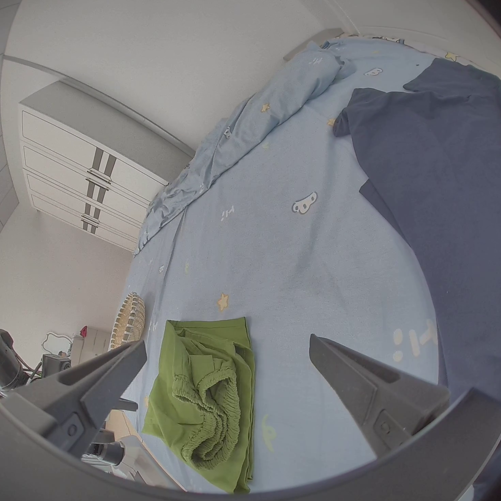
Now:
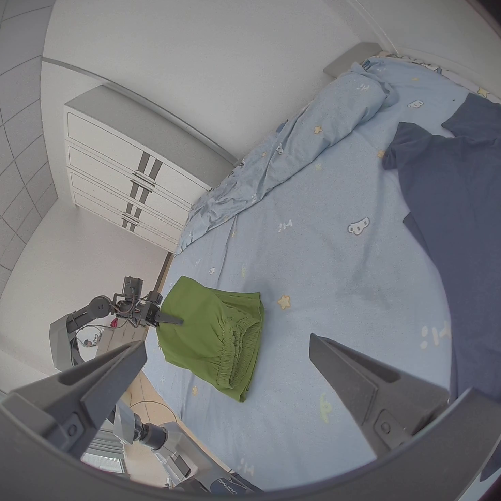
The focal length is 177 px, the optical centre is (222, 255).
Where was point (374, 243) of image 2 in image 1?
[324, 222]
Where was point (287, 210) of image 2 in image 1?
[231, 196]
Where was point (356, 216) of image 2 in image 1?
[302, 193]
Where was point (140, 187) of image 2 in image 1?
[96, 185]
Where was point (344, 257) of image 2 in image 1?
[287, 243]
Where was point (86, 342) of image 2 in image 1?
[60, 354]
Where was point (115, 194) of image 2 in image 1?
[72, 195]
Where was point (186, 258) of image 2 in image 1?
[142, 257]
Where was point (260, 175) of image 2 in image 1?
[208, 162]
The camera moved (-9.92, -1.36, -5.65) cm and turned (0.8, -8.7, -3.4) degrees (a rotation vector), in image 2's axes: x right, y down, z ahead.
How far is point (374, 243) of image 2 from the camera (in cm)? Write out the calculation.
Same point in image 1: (324, 222)
Lens distortion: too large to triangulate
Estimated depth: about 27.1 cm
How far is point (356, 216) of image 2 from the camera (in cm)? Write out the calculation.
Same point in image 1: (302, 193)
Lens distortion: too large to triangulate
Estimated depth: about 32.4 cm
